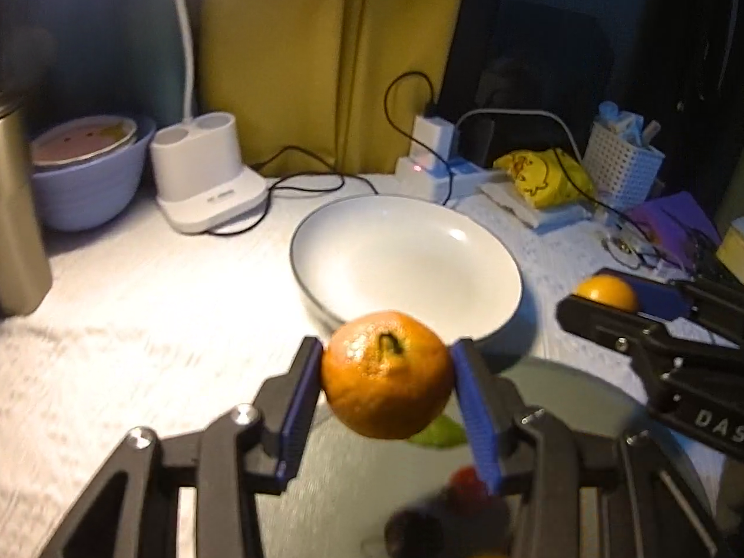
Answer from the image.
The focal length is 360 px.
- The green leaf or the smooth round orange at (386, 376), farther from camera? Use a full sentence.
- Out of the green leaf and the smooth round orange at (386, 376), the one further from the camera is the green leaf.
- Compared to 2 cm, is the smooth round orange at (386, 376) wider? Answer yes or no.
- Yes.
- i need the depth for the desk lamp
Round it. Use a full sentence.
- The camera sees the desk lamp at a depth of 32 cm.
